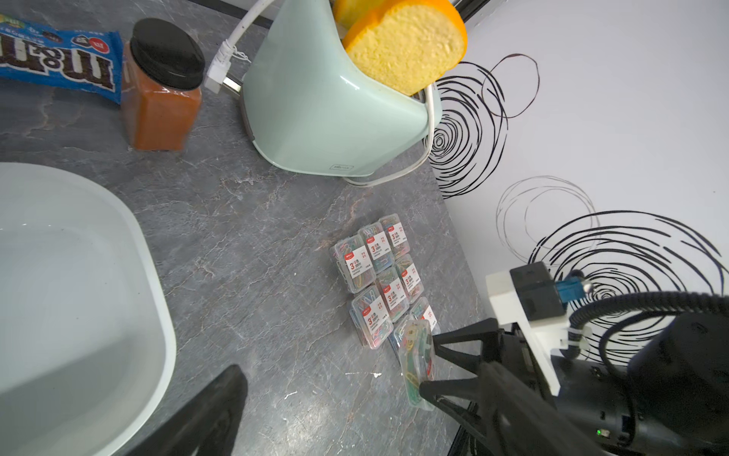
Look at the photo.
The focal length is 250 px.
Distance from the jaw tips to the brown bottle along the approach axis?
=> approximately 0.142 metres
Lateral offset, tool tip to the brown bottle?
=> left 0.138 metres
